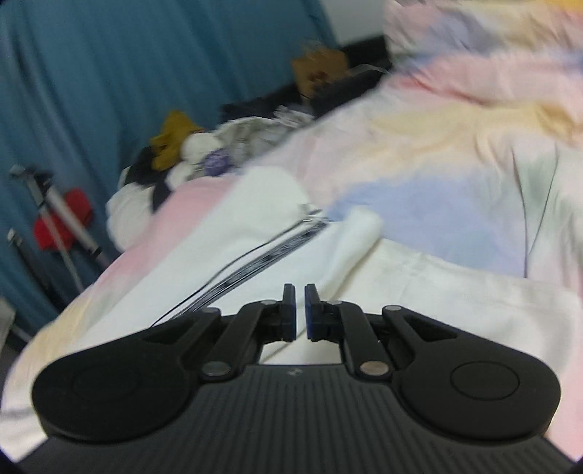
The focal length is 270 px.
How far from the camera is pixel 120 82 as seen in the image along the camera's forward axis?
39.75 inches

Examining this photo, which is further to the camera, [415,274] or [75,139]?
[75,139]

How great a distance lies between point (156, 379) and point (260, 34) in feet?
5.40

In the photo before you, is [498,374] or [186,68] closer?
[498,374]

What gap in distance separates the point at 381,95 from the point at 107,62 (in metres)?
1.36

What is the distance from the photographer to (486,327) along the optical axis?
5.58 inches

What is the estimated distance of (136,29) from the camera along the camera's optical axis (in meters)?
0.94

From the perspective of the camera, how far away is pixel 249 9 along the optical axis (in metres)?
1.15

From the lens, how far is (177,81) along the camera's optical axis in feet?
3.73

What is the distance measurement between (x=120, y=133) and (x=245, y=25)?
892 millimetres

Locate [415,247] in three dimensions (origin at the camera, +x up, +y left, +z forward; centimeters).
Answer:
(-1.7, -10.7, 23.1)

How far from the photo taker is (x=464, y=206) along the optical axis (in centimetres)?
24.0

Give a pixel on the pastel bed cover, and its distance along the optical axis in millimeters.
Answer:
[437,153], 315 millimeters

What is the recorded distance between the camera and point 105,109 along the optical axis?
102.6 centimetres

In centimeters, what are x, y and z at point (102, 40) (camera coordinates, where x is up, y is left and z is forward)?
(98.5, 102.0, 87.9)

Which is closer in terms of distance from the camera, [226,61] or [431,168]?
[431,168]

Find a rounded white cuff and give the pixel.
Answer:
[360,226]

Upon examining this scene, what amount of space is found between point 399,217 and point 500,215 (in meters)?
0.11

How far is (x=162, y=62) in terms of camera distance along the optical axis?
3.497 feet
